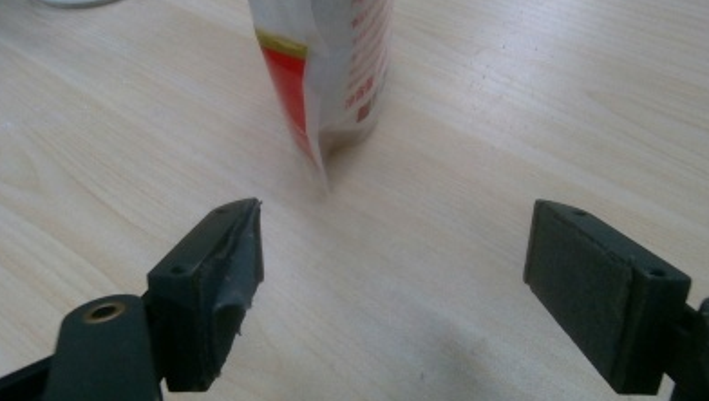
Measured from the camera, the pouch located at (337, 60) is 116 mm away.
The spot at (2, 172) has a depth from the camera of 172 mm.
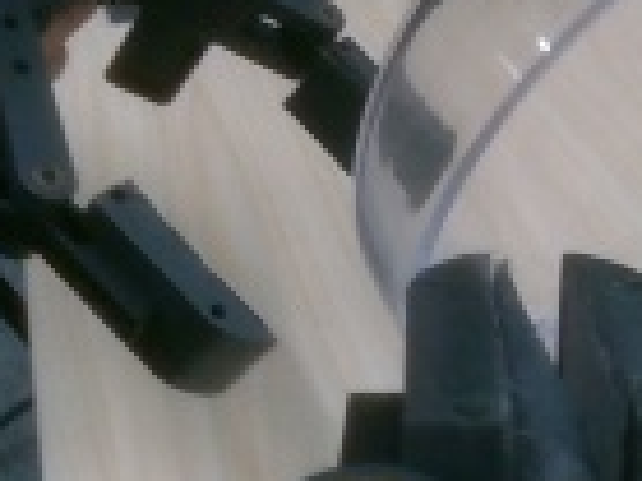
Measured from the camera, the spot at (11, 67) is 184 mm away.
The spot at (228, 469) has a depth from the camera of 258 mm.
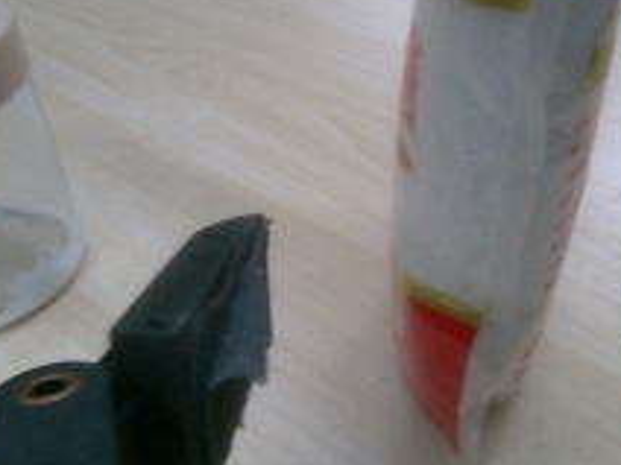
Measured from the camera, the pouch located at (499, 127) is 114 mm away.
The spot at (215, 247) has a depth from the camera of 89 mm.
